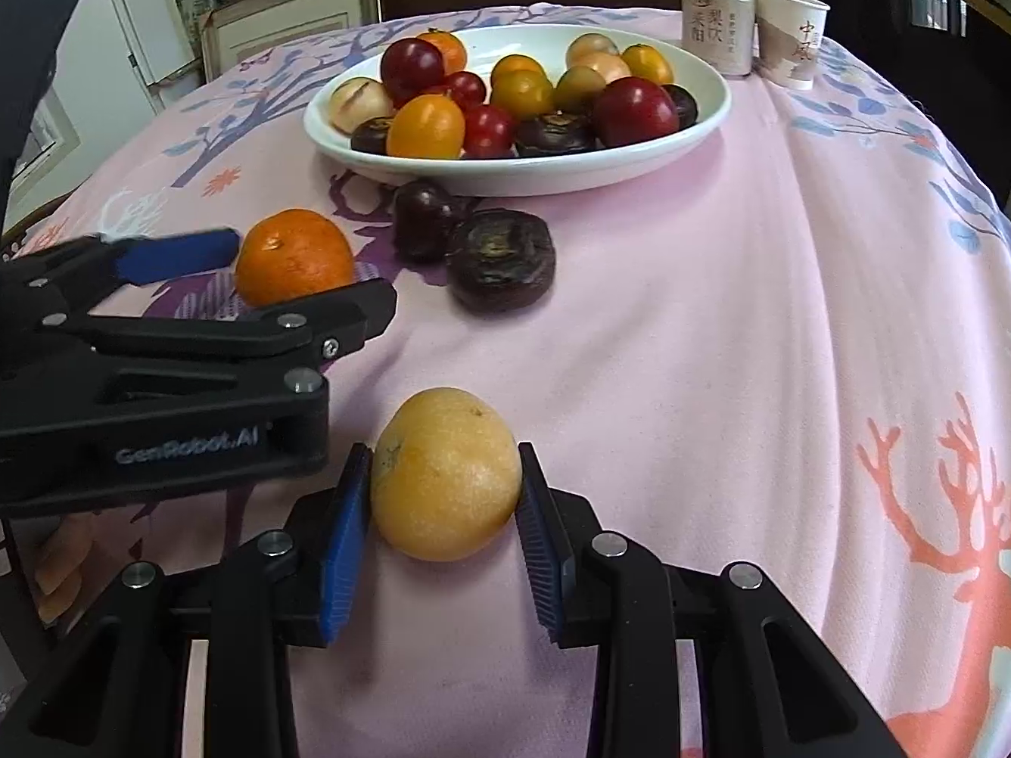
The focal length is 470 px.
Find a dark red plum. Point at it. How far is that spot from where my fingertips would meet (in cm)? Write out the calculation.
Where the fingertips would meet: at (447, 467), depth ≈ 12.9 cm
Dark red plum: at (427, 221), depth ≈ 17.8 cm
Forward = object depth - fingertip depth = 17.8 - 12.9 = 4.9 cm
Right of the fingertips ≈ -0.8 cm
Down from the fingertips ≈ -8.2 cm
Total distance = √(forward² + right² + down²) = √(4.9² + (-0.8)² + (-8.2)²) = 9.6 cm
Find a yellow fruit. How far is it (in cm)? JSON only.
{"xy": [446, 474], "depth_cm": 10.0}
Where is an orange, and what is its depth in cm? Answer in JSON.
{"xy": [294, 256], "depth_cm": 15.9}
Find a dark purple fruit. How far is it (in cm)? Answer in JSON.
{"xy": [502, 259], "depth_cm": 15.8}
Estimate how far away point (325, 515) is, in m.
0.091
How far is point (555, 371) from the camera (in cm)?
15.0
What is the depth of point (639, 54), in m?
0.223
